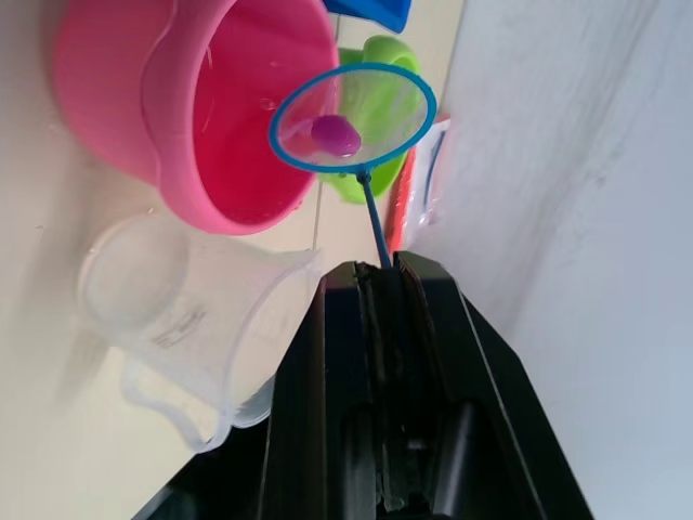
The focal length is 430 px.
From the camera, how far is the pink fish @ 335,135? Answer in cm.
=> 18.8 cm
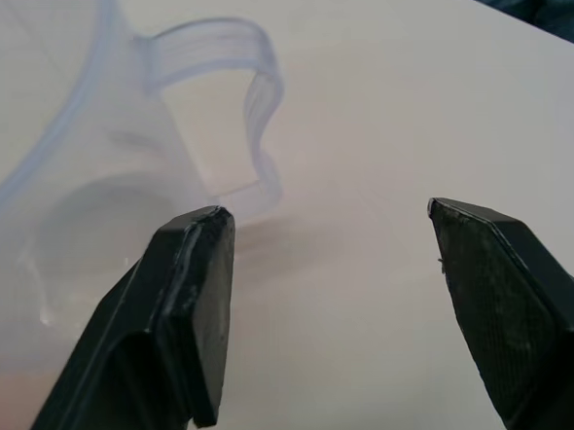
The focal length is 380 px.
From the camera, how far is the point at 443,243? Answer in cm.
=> 9.4 cm
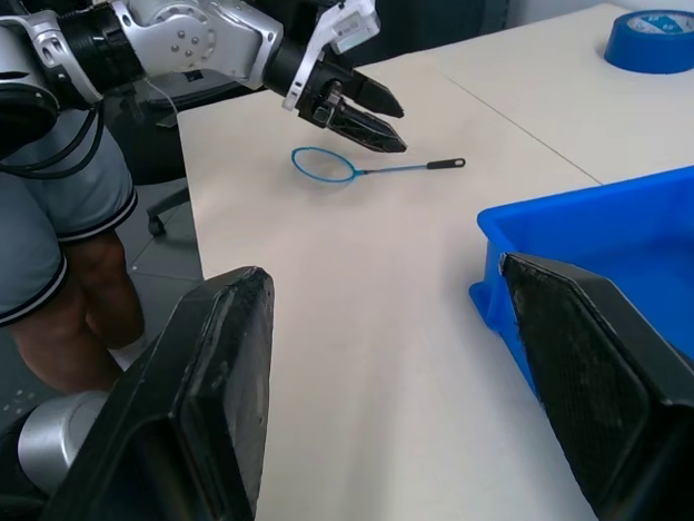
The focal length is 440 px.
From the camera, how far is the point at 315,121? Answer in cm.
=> 37.8 cm
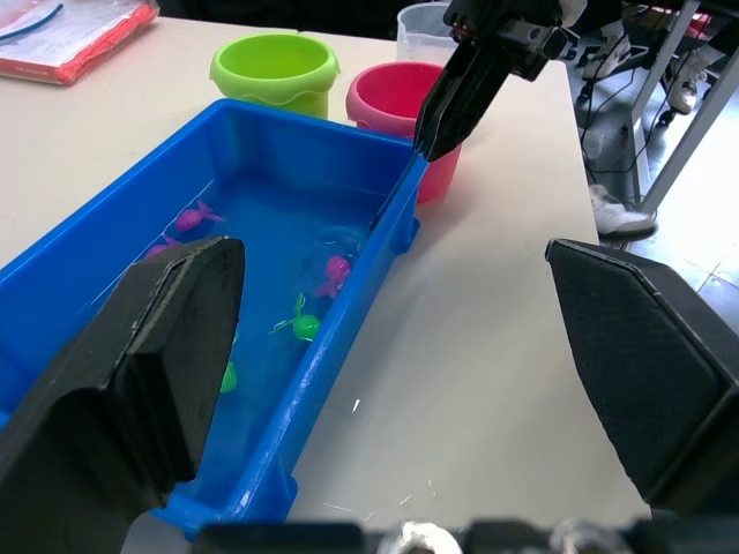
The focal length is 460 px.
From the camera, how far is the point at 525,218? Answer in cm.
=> 41.9 cm
